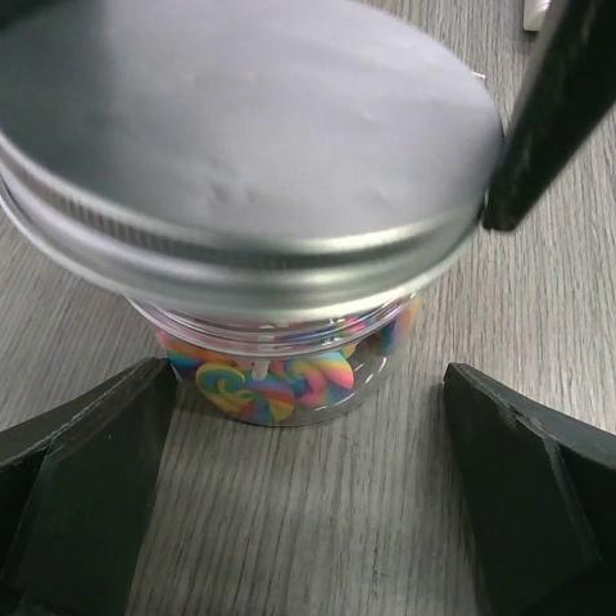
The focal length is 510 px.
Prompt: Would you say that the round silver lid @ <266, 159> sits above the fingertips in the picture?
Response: Yes.

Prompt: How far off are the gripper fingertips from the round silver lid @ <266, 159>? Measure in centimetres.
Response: I'd put it at 9.1 cm.

